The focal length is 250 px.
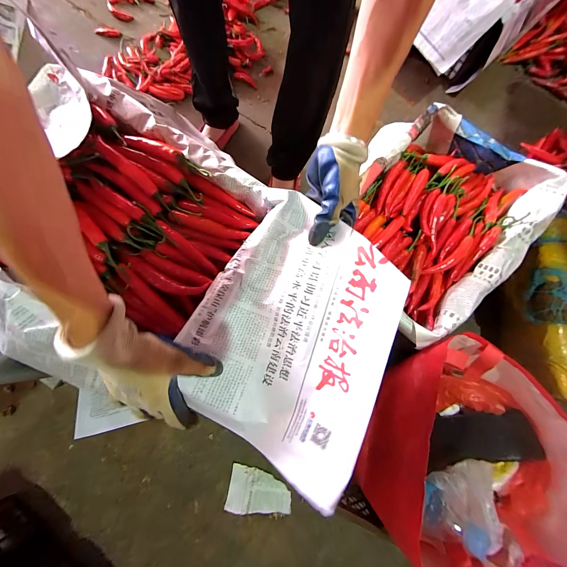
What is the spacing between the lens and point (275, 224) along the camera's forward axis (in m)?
0.339

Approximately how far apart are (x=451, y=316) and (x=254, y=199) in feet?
1.285

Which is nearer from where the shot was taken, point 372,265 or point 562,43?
point 372,265

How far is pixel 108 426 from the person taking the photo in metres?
0.453

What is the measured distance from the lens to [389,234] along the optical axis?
0.503 m

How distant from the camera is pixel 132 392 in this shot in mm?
250

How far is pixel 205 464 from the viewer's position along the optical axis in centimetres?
56.1

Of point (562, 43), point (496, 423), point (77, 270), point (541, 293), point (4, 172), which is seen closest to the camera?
point (4, 172)

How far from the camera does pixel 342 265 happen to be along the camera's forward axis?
29.7 centimetres

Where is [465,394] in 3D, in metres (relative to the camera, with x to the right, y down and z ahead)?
(0.324, 0.199, 0.453)

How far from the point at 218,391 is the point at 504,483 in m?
0.497

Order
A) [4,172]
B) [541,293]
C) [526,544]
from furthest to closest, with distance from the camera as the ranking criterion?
1. [541,293]
2. [526,544]
3. [4,172]

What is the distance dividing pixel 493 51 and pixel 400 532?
3.721 feet

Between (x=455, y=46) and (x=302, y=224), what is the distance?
0.771 m

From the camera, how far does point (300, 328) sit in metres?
0.302

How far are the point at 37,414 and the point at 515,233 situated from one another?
1087 mm

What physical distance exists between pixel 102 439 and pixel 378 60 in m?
0.833

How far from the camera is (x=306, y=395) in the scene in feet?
0.940

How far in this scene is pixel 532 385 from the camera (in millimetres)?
390

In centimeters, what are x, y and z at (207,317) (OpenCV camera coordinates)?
(-9.6, 4.2, 32.0)

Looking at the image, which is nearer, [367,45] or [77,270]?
[77,270]

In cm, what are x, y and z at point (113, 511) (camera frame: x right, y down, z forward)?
(-35.6, 47.6, 53.0)

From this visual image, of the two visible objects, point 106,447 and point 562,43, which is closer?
point 106,447
